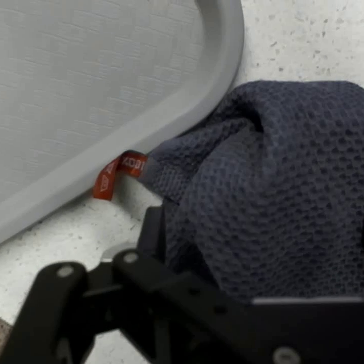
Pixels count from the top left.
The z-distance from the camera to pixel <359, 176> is 0.16m.
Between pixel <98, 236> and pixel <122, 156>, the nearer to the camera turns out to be pixel <122, 156>.
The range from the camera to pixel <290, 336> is 0.07m.
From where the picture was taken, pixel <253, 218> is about 0.15m away.
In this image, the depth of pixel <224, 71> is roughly 0.20m.
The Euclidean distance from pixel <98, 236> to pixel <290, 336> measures 0.19m.
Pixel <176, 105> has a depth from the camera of 0.21m.
